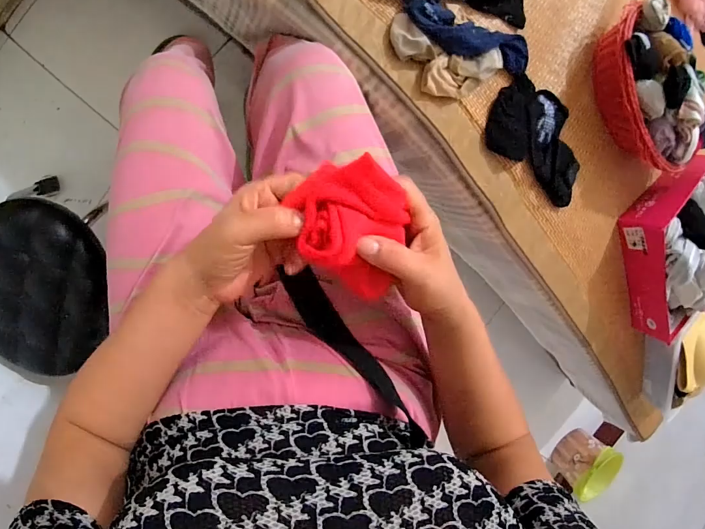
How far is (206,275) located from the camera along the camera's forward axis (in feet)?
0.940

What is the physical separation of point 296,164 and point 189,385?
9.28 inches

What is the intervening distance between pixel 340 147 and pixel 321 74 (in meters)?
0.083

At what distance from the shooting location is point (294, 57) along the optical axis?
38.7cm

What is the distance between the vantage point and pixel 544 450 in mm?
1349

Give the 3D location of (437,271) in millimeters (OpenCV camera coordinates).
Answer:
(68, 6, 315)

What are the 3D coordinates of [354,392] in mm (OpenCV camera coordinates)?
(4, 109, 331)

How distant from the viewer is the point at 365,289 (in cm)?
31.3

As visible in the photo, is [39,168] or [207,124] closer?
[207,124]

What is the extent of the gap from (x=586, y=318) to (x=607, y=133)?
1.005 feet

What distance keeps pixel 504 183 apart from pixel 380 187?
0.293 meters

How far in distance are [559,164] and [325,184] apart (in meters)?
0.390

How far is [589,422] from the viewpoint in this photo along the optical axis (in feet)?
4.568

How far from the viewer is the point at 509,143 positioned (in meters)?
0.481

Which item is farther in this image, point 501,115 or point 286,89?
point 501,115

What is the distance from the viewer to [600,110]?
0.533m

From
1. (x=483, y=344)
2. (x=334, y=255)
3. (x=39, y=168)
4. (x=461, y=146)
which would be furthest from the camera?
(x=39, y=168)

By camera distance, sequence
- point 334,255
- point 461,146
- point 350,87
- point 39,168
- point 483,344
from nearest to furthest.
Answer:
point 334,255 → point 483,344 → point 350,87 → point 461,146 → point 39,168

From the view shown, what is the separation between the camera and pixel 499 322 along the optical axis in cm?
115.4

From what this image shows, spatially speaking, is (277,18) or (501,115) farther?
(501,115)

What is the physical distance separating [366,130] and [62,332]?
563 mm

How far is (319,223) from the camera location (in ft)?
0.917

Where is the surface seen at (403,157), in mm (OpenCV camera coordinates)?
(71, -145, 536)
